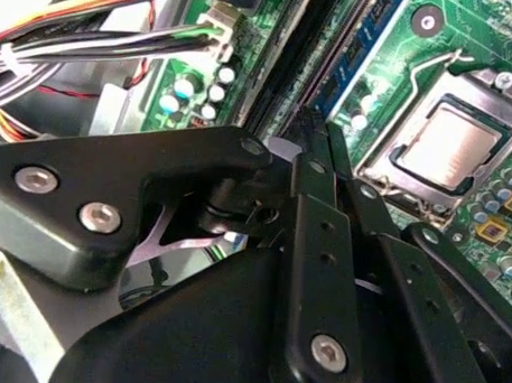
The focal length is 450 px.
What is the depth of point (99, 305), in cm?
7.2
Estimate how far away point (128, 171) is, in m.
0.09
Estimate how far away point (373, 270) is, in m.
0.10
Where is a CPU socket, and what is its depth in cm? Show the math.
Location: (439, 152)
Edges: (396, 190), (499, 93)
Apparent size = sqrt((499 - 396)^2 + (190 - 93)^2) = 141 px
Real size: about 5.7 cm
Depth = focal length * real size / apparent size = 450 * 5.7 / 141 = 18.2 cm
